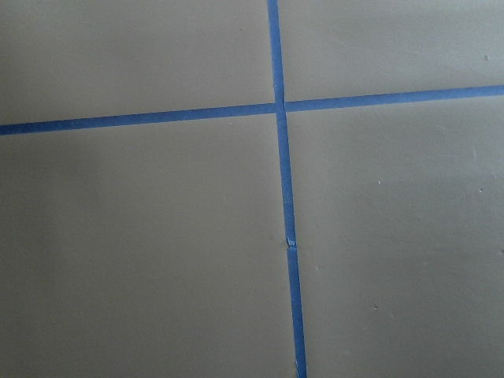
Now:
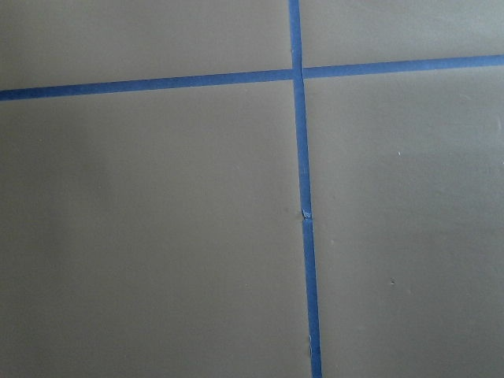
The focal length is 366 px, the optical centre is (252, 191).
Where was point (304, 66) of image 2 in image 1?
[286, 100]
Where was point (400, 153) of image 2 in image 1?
[380, 182]
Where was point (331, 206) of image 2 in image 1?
[315, 234]
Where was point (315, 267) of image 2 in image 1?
[300, 293]
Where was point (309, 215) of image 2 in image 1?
[294, 243]
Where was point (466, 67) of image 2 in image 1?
[441, 99]
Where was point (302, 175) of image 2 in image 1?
[286, 204]
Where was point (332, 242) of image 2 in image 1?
[316, 269]
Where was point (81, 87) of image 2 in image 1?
[71, 122]
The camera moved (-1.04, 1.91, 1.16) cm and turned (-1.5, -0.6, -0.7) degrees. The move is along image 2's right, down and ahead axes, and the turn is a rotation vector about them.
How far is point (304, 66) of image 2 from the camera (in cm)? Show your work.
Match in image 1: (286, 100)
Lens distortion: small
With the camera's turn undone = (286, 100) rotated by (1.5, 0.6, 0.7) degrees = (291, 90)
Disparity in y = 90 - 66 = 24 px
Pixels from centre = 90 - 191 = -101 px
Depth = (focal length × move down - pixels from centre × move ahead) / disparity = (366 × 1.91 - (-101) × 1.16) / 24 = (699.06 - (-117.16)) / 24 = 816.22 / 24 = 34.0 cm
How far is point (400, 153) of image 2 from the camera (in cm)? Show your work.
Match in image 1: (380, 182)
Lens distortion: small
With the camera's turn undone = (380, 182) rotated by (1.5, 0.6, 0.7) degrees = (385, 174)
Disparity in y = 174 - 153 = 21 px
Pixels from centre = 174 - 191 = -17 px
Depth = (focal length × move down - pixels from centre × move ahead) / disparity = (366 × 1.91 - (-17) × 1.16) / 21 = (699.06 - (-19.72)) / 21 = 718.78 / 21 = 34.2 cm
